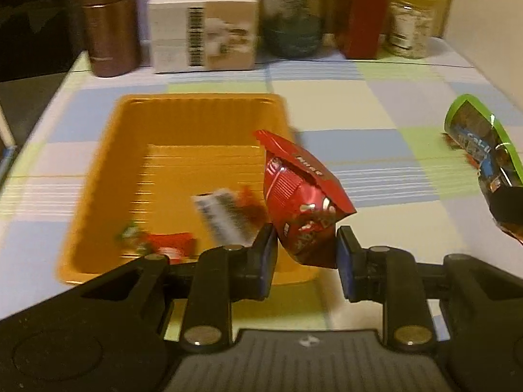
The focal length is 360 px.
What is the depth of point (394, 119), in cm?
54.4
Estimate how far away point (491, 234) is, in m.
0.375
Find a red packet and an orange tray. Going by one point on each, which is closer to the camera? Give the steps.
Red packet: at (300, 199), depth ~ 13.1 cm
Orange tray: at (92, 197), depth ~ 28.7 cm
Depths: 13.1 < 28.7
Closer to the camera: red packet
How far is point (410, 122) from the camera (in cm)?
54.1
